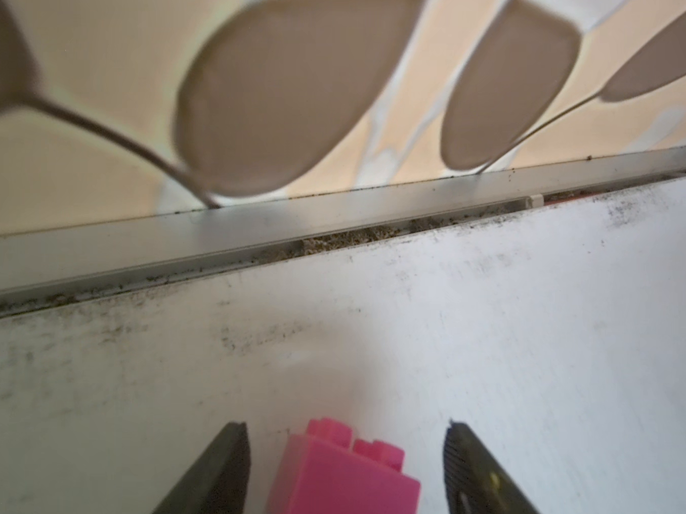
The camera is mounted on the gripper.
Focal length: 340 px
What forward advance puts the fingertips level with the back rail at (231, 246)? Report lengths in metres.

Around 0.061 m forward.

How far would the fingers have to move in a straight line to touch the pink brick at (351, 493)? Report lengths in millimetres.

13 mm in a straight line.

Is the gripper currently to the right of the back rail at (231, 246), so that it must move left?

yep

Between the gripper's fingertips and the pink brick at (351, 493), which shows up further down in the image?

In the image, the pink brick at (351, 493) appears further down.

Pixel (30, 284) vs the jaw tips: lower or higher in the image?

Pixel (30, 284) is higher in the image.

